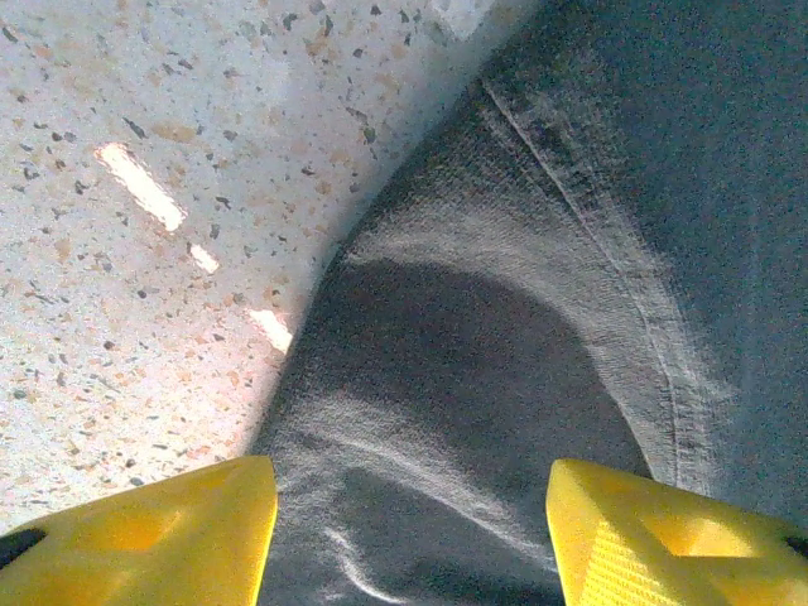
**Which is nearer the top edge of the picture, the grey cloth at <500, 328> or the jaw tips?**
The grey cloth at <500, 328> is closer to the top edge than the jaw tips.

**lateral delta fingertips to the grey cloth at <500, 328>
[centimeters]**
Roughly 2.3 cm to the right.

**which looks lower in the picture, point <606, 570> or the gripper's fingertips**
In the picture, point <606, 570> appears lower than the gripper's fingertips.

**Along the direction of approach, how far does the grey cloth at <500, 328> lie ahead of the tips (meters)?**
Roughly 0.042 m ahead of the tips.

